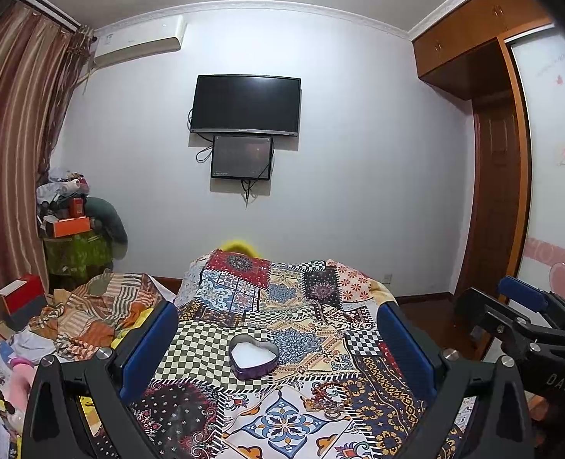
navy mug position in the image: not in this picture
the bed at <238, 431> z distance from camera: 231 millimeters
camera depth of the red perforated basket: red perforated basket not visible
